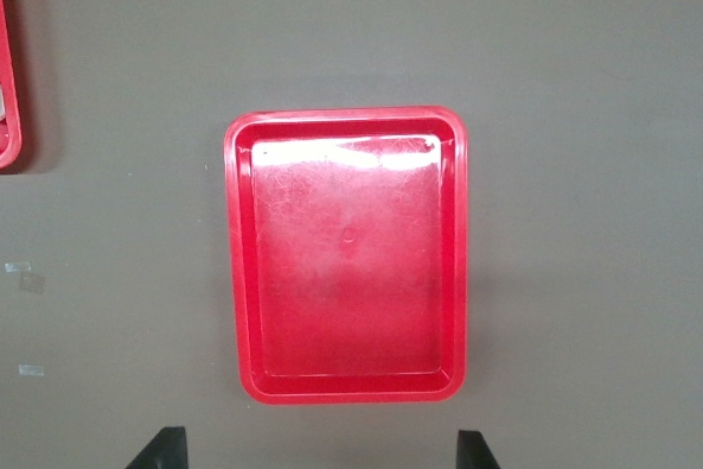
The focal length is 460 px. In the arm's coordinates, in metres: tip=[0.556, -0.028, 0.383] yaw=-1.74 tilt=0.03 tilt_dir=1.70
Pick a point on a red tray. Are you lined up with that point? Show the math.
Red tray: pixel (347, 200)
Going straight down, the gripper lands at: (354, 283)
Gap right in the image ≈ -0.006 m
Gap up in the image ≈ 0.098 m
Image right, in the arm's axes = (cos(yaw), sin(yaw)) = (cos(-1.74), sin(-1.74)) = (-0.168, -0.986)
Image up, in the arm's axes = (-sin(yaw), cos(yaw)) = (0.986, -0.168)
Move = gap right × image right + gap up × image up = -0.006 × (-0.168, -0.986) + 0.098 × (0.986, -0.168) = (0.098, -0.011) m
Target = tip + move = (0.556, -0.028) + (0.098, -0.011) = (0.654, -0.039) m
Distance to move = √(0.098² + (-0.011)²) = 0.099 m
Lined up (within 0.02 m)? 0.099 ≥ 0.02, so no
